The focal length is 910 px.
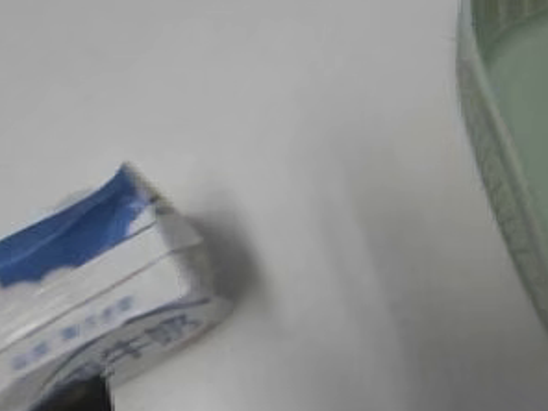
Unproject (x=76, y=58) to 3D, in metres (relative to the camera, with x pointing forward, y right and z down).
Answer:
(0.348, -0.073, -0.055)

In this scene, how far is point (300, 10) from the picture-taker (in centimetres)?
34.5

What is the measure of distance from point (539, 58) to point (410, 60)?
0.05 meters

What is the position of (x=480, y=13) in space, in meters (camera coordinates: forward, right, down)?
(0.314, 0.072, -0.067)

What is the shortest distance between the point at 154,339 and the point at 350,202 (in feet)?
0.32

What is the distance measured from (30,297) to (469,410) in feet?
0.55

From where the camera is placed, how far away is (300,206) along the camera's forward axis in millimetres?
334

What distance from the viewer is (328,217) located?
0.33m

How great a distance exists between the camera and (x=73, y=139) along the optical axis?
0.34 m

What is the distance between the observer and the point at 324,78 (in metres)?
0.34

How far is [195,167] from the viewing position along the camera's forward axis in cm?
33.9

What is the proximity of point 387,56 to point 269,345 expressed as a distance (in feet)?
0.38

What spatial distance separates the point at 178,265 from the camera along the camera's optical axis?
9.33 inches

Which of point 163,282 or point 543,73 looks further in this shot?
point 543,73

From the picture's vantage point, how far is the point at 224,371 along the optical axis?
1.074ft

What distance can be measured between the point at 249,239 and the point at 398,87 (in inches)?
3.14

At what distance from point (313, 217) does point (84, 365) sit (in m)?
0.11

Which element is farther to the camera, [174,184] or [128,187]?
[174,184]

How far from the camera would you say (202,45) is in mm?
346

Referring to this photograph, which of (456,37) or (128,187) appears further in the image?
(456,37)

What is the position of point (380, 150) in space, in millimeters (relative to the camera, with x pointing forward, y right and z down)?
(335, 40, -20)
